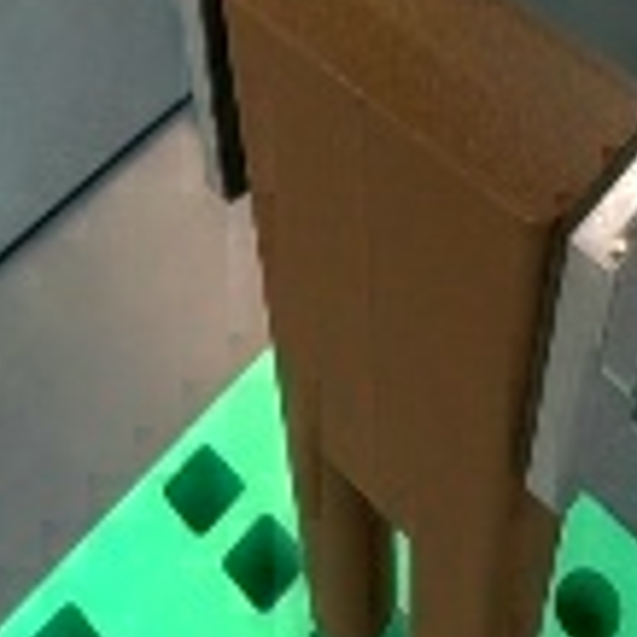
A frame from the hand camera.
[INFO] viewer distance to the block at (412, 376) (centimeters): 14.2
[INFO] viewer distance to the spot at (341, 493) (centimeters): 19.5
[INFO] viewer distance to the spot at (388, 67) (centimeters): 12.2
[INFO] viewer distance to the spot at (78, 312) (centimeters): 50.4
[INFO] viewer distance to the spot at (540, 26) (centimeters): 12.1
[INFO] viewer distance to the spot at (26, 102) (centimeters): 53.7
